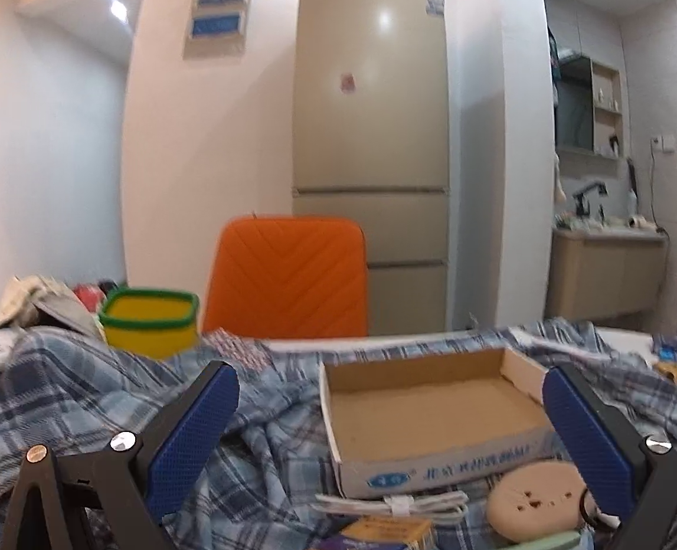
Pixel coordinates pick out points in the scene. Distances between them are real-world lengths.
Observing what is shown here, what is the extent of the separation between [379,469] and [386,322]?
1.015m

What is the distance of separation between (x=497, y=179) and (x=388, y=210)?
506 mm

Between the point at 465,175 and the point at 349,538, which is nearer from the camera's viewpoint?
the point at 349,538

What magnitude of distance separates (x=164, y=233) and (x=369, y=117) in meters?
1.140

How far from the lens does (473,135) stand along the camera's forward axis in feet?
4.834

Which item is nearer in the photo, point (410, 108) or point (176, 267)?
point (410, 108)

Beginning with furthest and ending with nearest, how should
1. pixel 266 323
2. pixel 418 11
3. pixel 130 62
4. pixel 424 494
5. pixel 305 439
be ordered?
pixel 130 62
pixel 418 11
pixel 266 323
pixel 305 439
pixel 424 494

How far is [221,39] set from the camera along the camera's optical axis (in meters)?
1.425

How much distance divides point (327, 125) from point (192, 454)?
1128 millimetres

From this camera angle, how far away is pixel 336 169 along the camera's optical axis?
1116mm

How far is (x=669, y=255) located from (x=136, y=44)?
312.6 centimetres

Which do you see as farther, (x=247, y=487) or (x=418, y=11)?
(x=418, y=11)

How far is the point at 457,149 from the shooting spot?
64.47 inches

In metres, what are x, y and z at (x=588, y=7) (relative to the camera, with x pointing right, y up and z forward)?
(1.530, 1.724, 1.412)

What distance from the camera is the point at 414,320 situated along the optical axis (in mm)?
1247

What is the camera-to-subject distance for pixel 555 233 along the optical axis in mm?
1350

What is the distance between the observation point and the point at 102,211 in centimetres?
282.3

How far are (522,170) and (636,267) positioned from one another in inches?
33.41

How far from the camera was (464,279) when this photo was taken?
166.5cm

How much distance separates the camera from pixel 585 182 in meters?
1.667

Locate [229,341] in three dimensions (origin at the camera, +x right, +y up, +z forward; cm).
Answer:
(-15.4, -9.3, 48.8)

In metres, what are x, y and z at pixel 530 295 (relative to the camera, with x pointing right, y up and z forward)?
(0.782, -0.093, 1.340)

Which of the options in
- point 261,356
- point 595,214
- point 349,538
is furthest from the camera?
point 595,214
